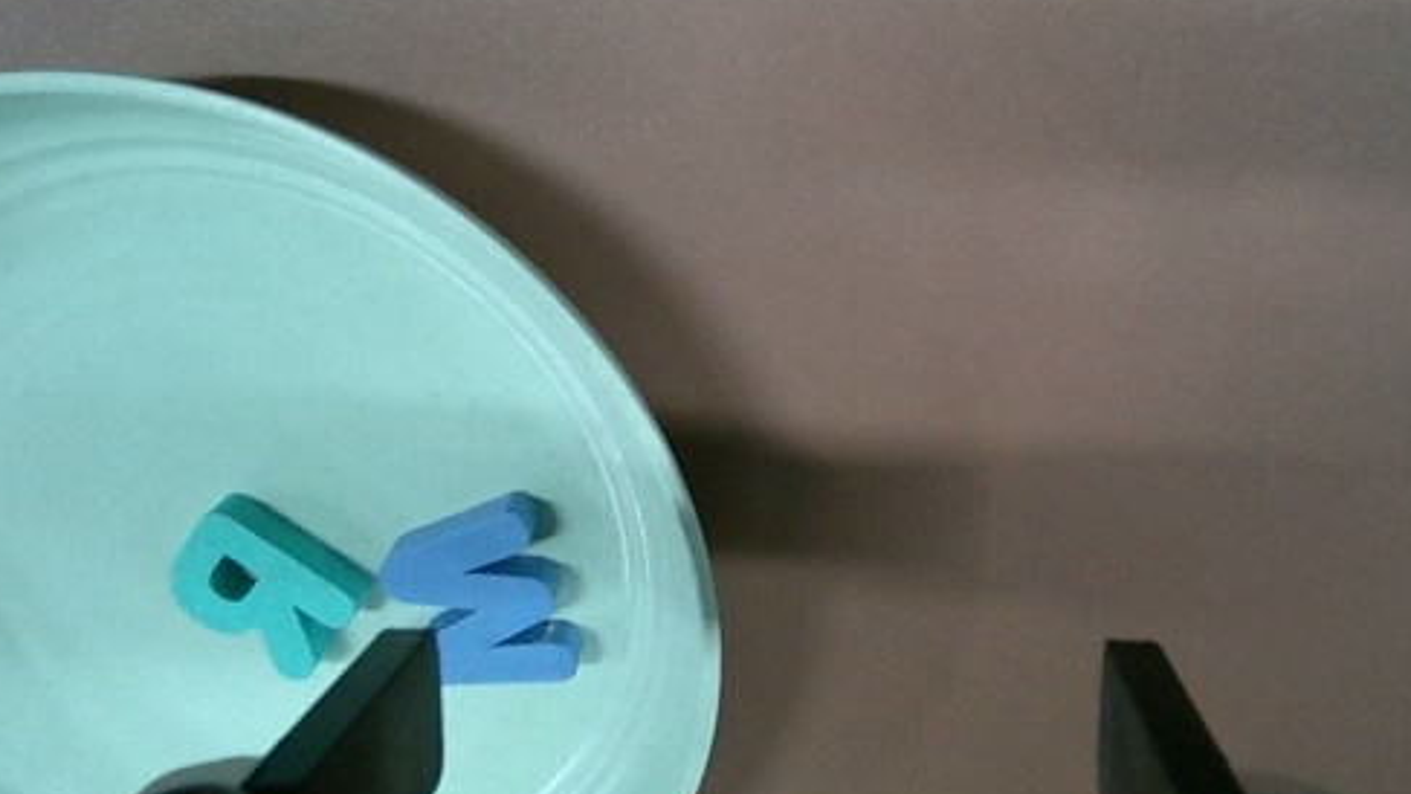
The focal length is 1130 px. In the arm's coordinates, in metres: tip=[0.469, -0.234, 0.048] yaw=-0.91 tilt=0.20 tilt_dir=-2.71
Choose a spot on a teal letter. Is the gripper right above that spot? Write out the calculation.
Teal letter: pixel (265, 578)
Where the gripper would land: (802, 513)
Offset right in the picture ≈ -0.103 m
Offset up in the picture ≈ -0.009 m
Picture right, in the arm's axes = (cos(yaw), sin(yaw)) = (cos(-0.91), sin(-0.91)) = (0.614, -0.790)
Picture up, in the arm's axes = (-sin(yaw), cos(yaw)) = (0.790, 0.614)
Move = offset right · picture right + offset up · picture up = -0.103 · (0.614, -0.790) + (-0.009) · (0.790, 0.614) = (-0.070, 0.076) m
Target = tip + move = (0.469, -0.234) + (-0.070, 0.076) = (0.399, -0.158) m
Distance to move = √((-0.070)² + 0.076²) = 0.103 m
Lined up (within 0.02 m)? 0.103 ≥ 0.02, so no
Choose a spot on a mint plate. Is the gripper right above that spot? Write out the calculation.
Mint plate: pixel (82, 349)
Where the gripper would land: (802, 513)
Offset right in the picture ≈ -0.136 m
Offset up in the picture ≈ 0.035 m
Picture right, in the arm's axes = (cos(yaw), sin(yaw)) = (cos(-0.91), sin(-0.91)) = (0.614, -0.790)
Picture up, in the arm's axes = (-sin(yaw), cos(yaw)) = (0.790, 0.614)
Move = offset right · picture right + offset up · picture up = -0.136 · (0.614, -0.790) + 0.035 · (0.790, 0.614) = (-0.056, 0.129) m
Target = tip + move = (0.469, -0.234) + (-0.056, 0.129) = (0.413, -0.105) m
Distance to move = √((-0.056)² + 0.129²) = 0.141 m
Lined up (within 0.02 m)? 0.141 ≥ 0.02, so no
